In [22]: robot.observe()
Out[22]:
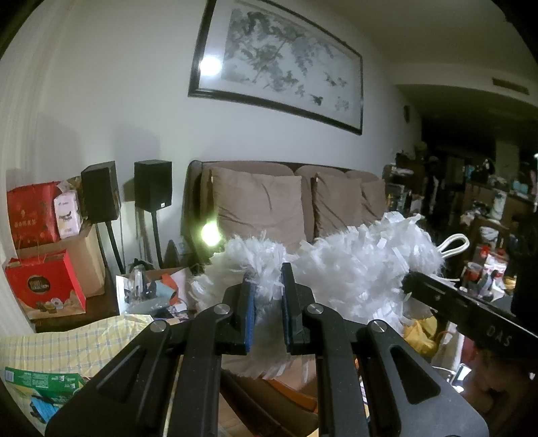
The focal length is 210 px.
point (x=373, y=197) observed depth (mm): 1658
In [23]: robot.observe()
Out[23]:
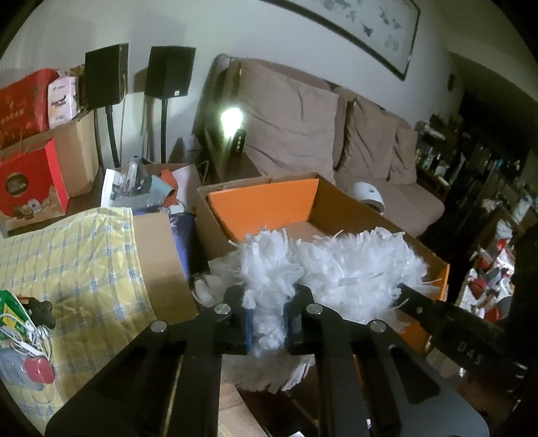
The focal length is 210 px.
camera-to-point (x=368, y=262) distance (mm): 128
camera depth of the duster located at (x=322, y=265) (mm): 112
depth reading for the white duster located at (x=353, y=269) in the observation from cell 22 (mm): 105
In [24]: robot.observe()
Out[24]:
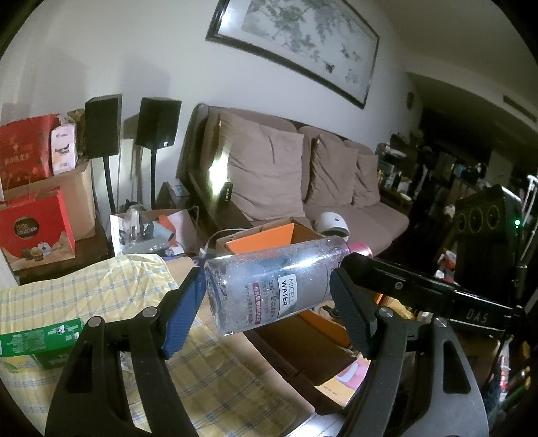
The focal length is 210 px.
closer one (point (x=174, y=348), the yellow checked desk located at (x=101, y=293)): point (x=174, y=348)
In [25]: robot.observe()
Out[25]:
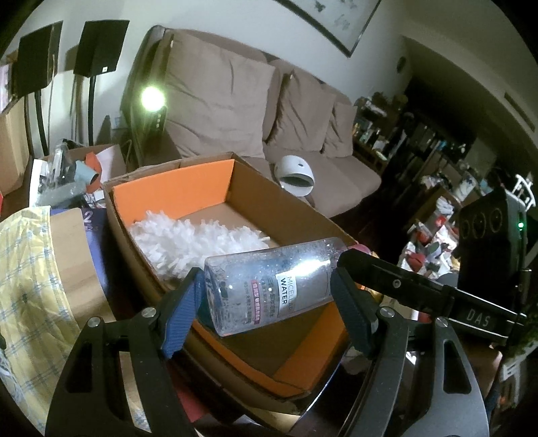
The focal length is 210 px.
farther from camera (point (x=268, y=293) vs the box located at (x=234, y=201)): box located at (x=234, y=201)
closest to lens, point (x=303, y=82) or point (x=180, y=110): point (x=180, y=110)
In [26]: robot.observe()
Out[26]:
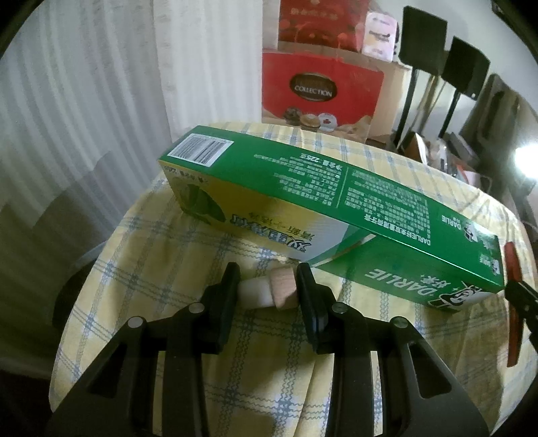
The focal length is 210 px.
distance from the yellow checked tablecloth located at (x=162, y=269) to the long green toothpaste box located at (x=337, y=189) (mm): 119
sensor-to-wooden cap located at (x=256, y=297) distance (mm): 101
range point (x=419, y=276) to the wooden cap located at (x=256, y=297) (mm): 89
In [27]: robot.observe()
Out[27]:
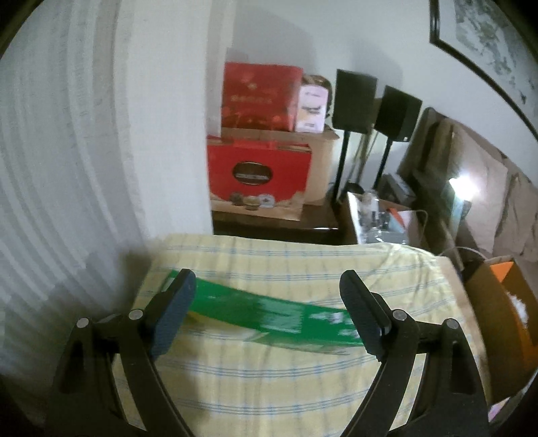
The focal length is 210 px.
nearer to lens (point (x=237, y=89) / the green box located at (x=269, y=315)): green box located at (x=269, y=315)
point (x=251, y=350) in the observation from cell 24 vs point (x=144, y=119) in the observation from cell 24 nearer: point (x=251, y=350) in the observation from cell 24
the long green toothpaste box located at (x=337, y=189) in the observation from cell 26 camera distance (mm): 92
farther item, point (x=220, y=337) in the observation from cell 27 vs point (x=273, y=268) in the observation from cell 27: point (x=273, y=268) in the observation from cell 27
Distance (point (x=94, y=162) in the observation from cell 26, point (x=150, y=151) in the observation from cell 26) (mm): 100
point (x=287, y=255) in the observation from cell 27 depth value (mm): 328
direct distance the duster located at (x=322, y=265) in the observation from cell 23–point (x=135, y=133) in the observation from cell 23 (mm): 1075
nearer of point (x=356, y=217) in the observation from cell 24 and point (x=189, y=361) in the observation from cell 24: point (x=189, y=361) in the observation from cell 24
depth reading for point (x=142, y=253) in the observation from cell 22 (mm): 1043
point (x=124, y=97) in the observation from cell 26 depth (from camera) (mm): 198
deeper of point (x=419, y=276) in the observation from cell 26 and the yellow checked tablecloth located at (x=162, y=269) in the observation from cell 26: yellow checked tablecloth located at (x=162, y=269) in the observation from cell 26
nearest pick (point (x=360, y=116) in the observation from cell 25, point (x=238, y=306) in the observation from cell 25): point (x=238, y=306) in the observation from cell 25
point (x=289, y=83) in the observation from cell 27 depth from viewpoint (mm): 502
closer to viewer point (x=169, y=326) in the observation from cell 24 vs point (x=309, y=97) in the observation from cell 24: point (x=169, y=326) in the observation from cell 24
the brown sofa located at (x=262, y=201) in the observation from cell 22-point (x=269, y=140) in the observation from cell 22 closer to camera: brown sofa located at (x=262, y=201) in the observation from cell 22
